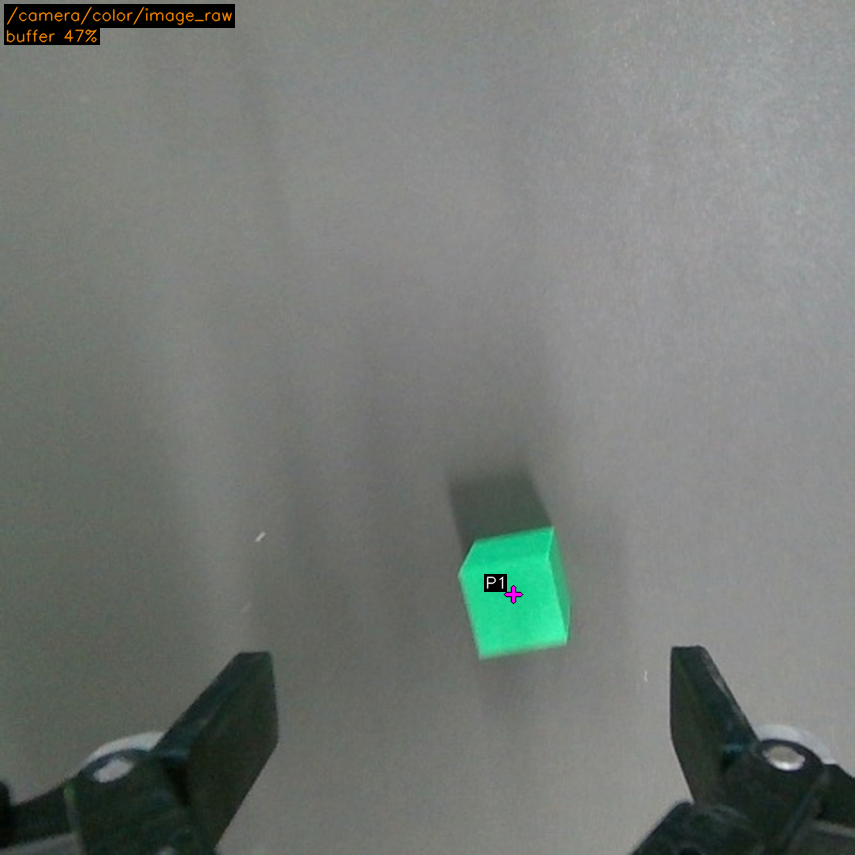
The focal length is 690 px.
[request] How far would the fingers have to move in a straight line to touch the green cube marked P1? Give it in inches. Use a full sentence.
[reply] The gap between the jaw tips and the green cube marked P1 is about 3.8 inches.
